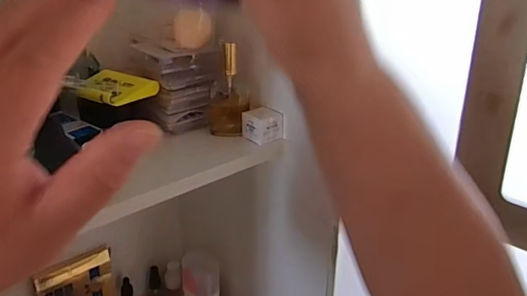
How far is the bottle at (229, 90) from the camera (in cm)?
53.6
